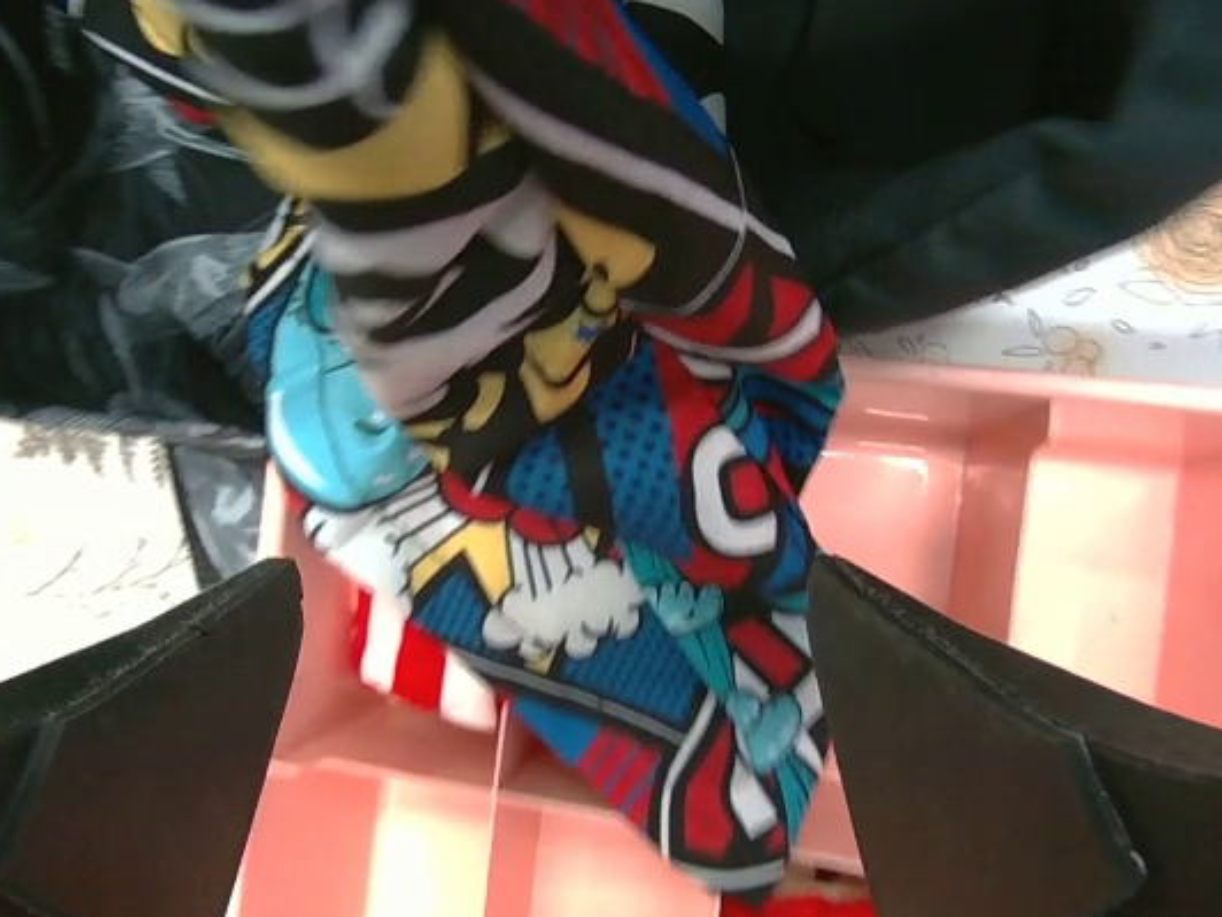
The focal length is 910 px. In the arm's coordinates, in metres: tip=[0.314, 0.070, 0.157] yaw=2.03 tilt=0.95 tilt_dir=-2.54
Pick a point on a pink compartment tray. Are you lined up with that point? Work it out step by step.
Pink compartment tray: pixel (1103, 525)
Where the gripper would land if lowered vertically: (618, 561)
Gap right in the picture ~ 0.127 m
Gap up in the picture ~ 0.009 m
Picture right, in the arm's axes = (cos(yaw), sin(yaw)) = (cos(2.03), sin(2.03)) = (-0.443, 0.896)
Picture up, in the arm's axes = (-sin(yaw), cos(yaw)) = (-0.896, -0.443)
Move = gap right * picture right + gap up * picture up = 0.127 * (-0.443, 0.896) + 0.009 * (-0.896, -0.443) = (-0.064, 0.110) m
Goal = tip + move = (0.314, 0.070) + (-0.064, 0.110) = (0.250, 0.180) m
Distance to move = sqrt((-0.064)**2 + 0.110**2) = 0.127 m
Lined up (within 0.02 m)? 0.127 >= 0.02, so no
